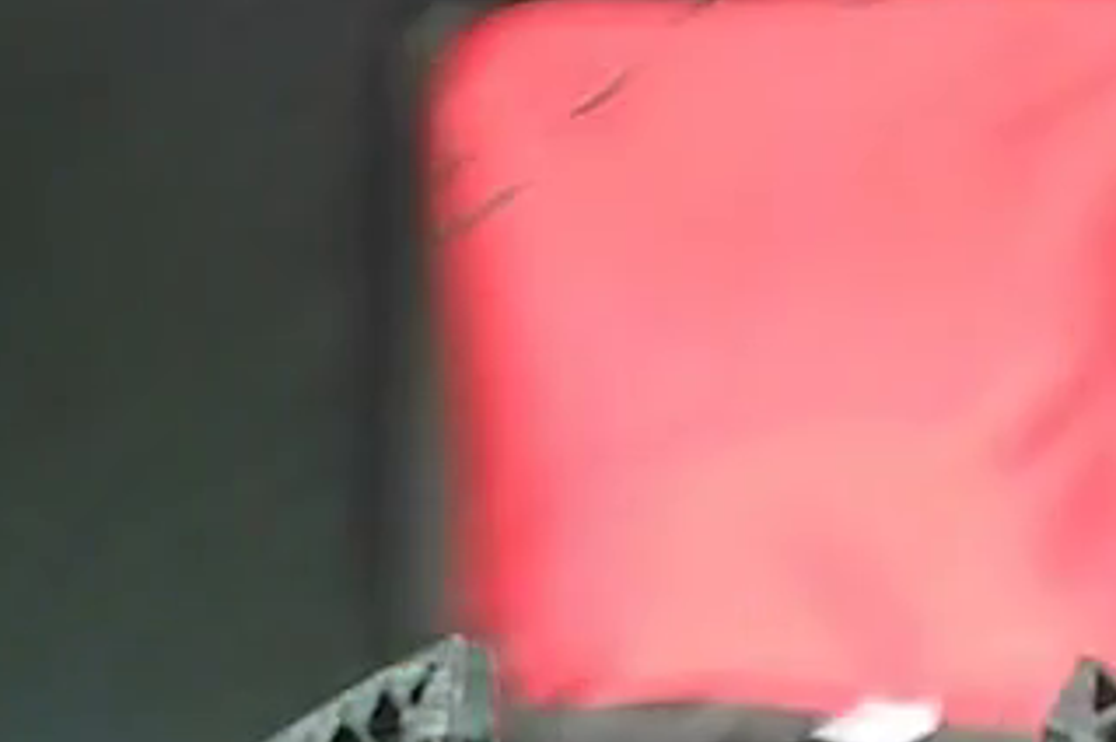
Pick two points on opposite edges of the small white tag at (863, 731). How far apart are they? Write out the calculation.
Real size ≈ 2.1 cm
Edge pixels: (816, 731), (932, 731)
Size in pixels = 932 - 816 = 116 px
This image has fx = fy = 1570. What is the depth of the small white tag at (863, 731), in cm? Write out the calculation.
Depth = focal length · real size / size in pixels = 1570 · 2.1 / 116 = 28.4 cm
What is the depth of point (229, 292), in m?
0.328
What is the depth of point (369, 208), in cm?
33.6
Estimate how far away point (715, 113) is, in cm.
31.2
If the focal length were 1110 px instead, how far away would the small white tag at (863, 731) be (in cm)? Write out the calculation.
Depth = focal length · real size / size in pixels = 1110 · 2.1 / 116 = 20.1 cm
